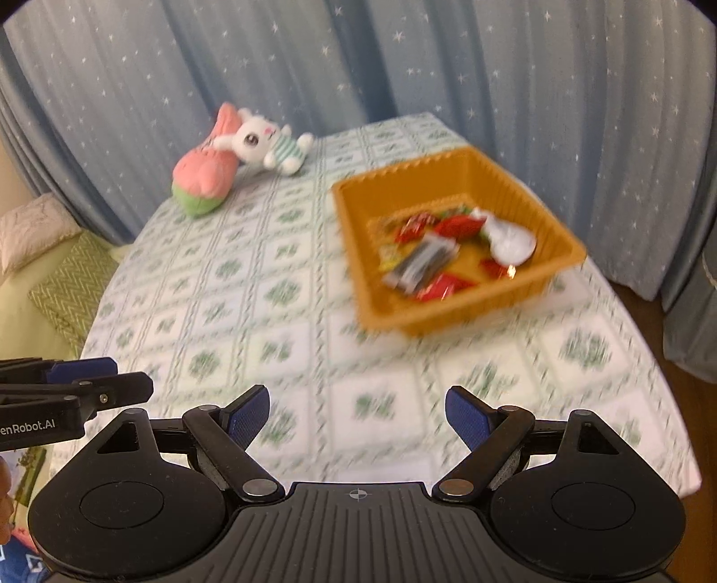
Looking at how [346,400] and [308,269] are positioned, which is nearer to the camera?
[346,400]

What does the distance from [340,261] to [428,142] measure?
0.36 m

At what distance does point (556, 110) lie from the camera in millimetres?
647

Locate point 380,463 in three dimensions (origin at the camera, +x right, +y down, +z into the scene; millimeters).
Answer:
(19, 124, 253)

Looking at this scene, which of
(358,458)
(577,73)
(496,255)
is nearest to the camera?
(358,458)

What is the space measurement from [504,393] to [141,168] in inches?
53.14

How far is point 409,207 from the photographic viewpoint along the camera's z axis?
46.3 cm

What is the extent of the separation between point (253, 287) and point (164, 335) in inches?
6.29

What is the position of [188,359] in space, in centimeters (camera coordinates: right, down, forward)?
(-21.8, 6.3, 39.2)

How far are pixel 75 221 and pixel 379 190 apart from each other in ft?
4.92

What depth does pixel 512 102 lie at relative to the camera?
698 mm

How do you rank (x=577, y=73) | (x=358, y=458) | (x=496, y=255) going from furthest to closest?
(x=577, y=73), (x=496, y=255), (x=358, y=458)

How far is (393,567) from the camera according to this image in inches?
1.50

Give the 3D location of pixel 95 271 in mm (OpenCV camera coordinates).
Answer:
(-1096, -163, 1084)

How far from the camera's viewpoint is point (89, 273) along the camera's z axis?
1058 millimetres

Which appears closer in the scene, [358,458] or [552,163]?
[358,458]

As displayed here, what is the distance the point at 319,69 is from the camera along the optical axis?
663 millimetres

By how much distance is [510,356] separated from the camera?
0.921 ft

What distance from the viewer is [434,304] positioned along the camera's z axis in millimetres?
263

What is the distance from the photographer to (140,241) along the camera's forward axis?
27.64 inches

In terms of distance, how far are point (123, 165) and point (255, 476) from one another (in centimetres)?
143.7

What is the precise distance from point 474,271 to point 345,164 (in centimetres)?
38.5

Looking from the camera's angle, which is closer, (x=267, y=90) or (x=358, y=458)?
(x=358, y=458)
